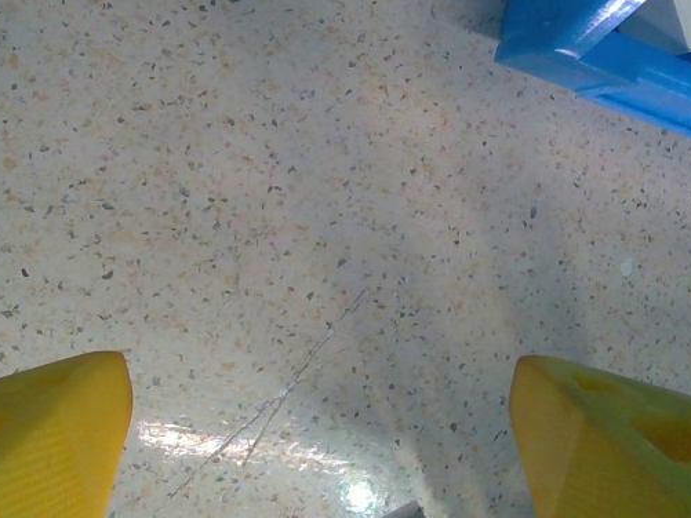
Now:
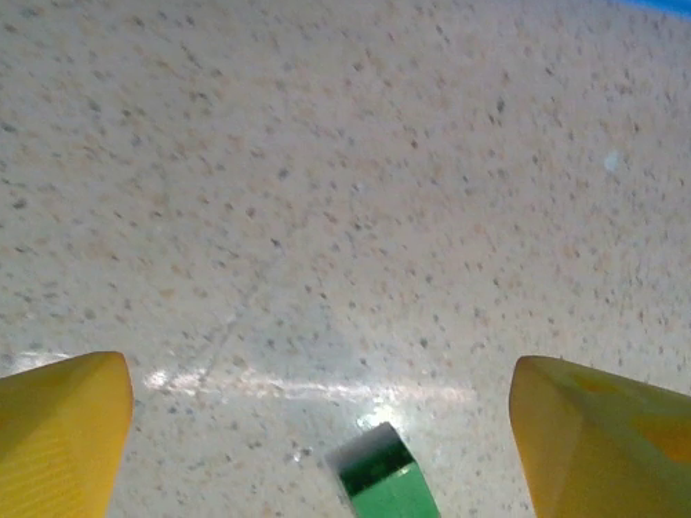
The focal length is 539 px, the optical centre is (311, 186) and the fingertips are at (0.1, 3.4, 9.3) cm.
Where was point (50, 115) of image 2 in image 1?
[145, 197]
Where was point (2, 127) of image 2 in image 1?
[102, 205]
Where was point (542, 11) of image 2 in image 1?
[572, 132]
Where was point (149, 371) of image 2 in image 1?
[203, 438]
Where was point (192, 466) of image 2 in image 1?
out of view
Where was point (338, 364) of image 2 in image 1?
[374, 442]
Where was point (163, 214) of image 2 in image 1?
[233, 292]
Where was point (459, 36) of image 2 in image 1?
[502, 150]
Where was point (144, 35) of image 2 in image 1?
[233, 132]
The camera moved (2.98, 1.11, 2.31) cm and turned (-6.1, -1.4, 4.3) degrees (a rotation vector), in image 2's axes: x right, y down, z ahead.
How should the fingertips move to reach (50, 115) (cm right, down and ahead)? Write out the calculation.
Same point in image 1: (145, 197)
Lens distortion: small
Corrected for the turn = (145, 197) rotated by (6.1, 1.4, -4.3) degrees = (158, 152)
Disparity in x = 158 − 50 = 108 px
Pixels from centre = 158 − 311 = -153 px
Depth = (focal length × move right − pixels from centre × move ahead) ÷ disparity = (539 × 2.98 − (-153) × 2.31) ÷ 108 = (1606.22 − (-353.43)) ÷ 108 = 1959.65 ÷ 108 = 18.1 cm
Right of the camera = (x − centre x) × depth ÷ focal length = (50 − 311) × 18.1 ÷ 539 = -8.8 cm
Down from the camera = (y − centre y) × depth ÷ focal length = (115 − 186) × 18.1 ÷ 539 = -2.4 cm
From the fingertips = (right, down, depth) − fingertips = (-8.8, -2.4, 18.1) − (0.1, 3.4, 9.3) = (-8.9, -5.8, 8.8) cm
Between the fingers? no
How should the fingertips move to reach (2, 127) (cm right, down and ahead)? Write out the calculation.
Same point in image 1: (102, 205)
Lens distortion: small
Corrected for the turn = (102, 205) rotated by (6.1, 1.4, -4.3) degrees = (117, 163)
Disparity in x = 117 − 2 = 115 px
Pixels from centre = 117 − 311 = -194 px
Depth = (focal length × move right − pixels from centre × move ahead) ÷ disparity = (539 × 2.98 − (-194) × 2.31) ÷ 115 = (1606.22 − (-448.14)) ÷ 115 = 2054.36 ÷ 115 = 17.9 cm
Right of the camera = (x − centre x) × depth ÷ focal length = (2 − 311) × 17.9 ÷ 539 = -10.3 cm
Down from the camera = (y − centre y) × depth ÷ focal length = (127 − 186) × 17.9 ÷ 539 = -2.0 cm
From the fingertips = (right, down, depth) − fingertips = (-10.3, -2.0, 17.9) − (0.1, 3.4, 9.3) = (-10.4, -5.4, 8.6) cm
Between the fingers? no
